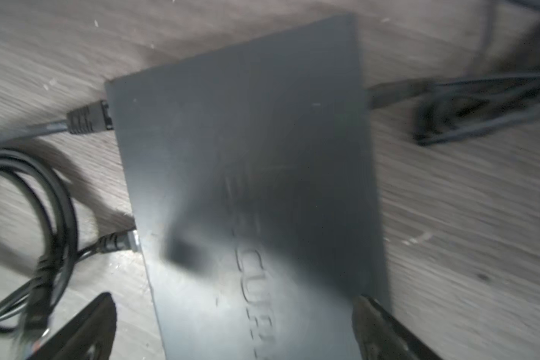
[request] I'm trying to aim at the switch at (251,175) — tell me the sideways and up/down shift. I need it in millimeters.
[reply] right: 8, then up: 38
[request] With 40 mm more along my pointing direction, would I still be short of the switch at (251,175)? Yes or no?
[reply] no
